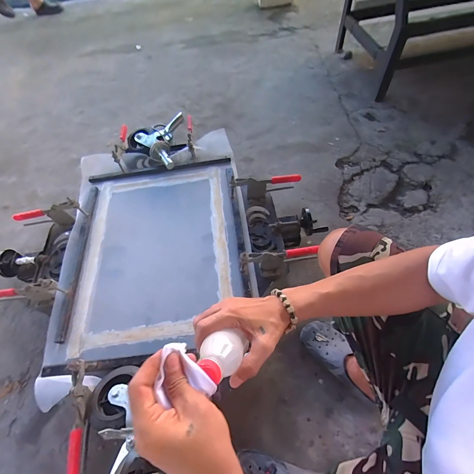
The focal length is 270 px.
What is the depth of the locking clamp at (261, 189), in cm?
99.5
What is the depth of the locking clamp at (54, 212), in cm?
99.6
